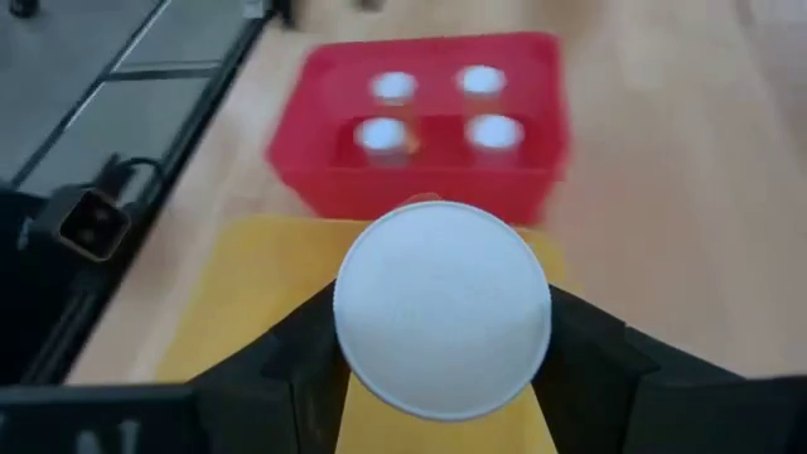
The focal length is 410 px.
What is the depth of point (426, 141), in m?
0.33
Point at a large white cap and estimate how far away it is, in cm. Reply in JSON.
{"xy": [441, 308], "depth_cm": 8.2}
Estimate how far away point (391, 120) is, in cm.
26.2
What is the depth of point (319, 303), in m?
0.09
